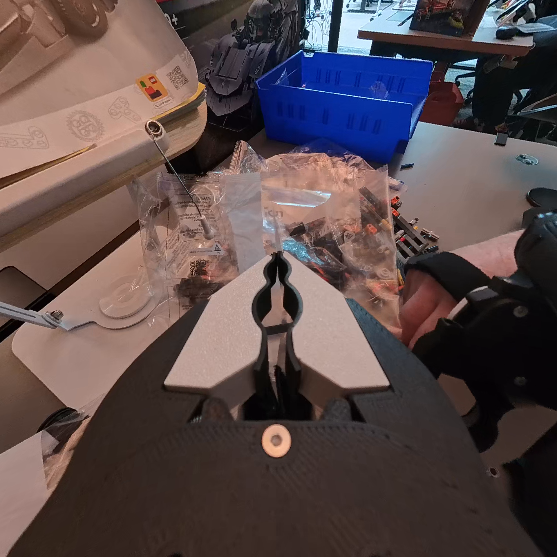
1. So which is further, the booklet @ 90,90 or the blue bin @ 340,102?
blue bin
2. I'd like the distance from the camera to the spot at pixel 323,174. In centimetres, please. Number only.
34.8
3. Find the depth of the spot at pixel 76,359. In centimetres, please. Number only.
25.4
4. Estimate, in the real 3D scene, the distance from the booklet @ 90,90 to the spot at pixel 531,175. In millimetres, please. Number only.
625
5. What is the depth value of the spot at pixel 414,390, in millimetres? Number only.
62
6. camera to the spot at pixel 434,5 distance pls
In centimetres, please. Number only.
107.6
